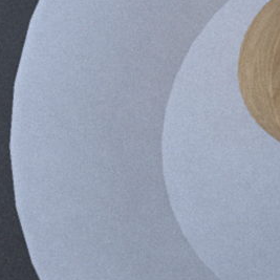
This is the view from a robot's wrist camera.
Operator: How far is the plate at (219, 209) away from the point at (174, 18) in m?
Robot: 0.057
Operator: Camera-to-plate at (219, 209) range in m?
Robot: 0.200
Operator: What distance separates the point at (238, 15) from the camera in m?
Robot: 0.192
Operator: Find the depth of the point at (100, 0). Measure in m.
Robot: 0.179
